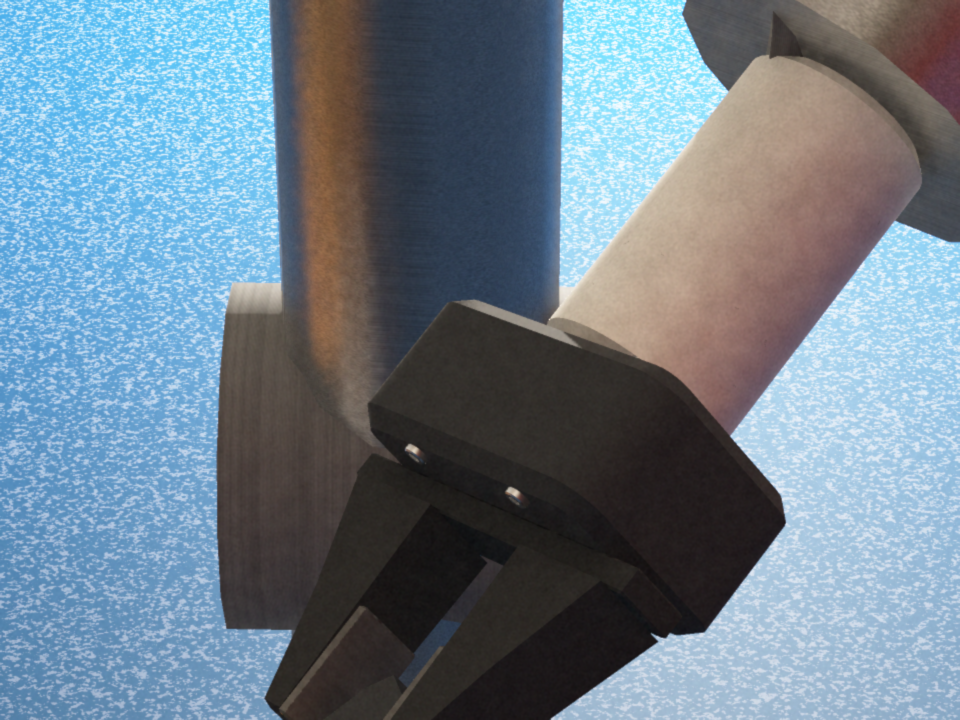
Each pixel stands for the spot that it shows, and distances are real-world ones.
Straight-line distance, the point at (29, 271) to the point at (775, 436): 14.9 inches.
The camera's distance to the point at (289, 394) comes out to 41.1 inches.
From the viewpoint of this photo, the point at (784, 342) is 28.0 inches away.
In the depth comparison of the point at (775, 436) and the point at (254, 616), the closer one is the point at (254, 616).
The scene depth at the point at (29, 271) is 66.4 inches.
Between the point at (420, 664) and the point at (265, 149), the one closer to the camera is the point at (420, 664).
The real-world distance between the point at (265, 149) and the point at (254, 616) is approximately 30.9 inches.
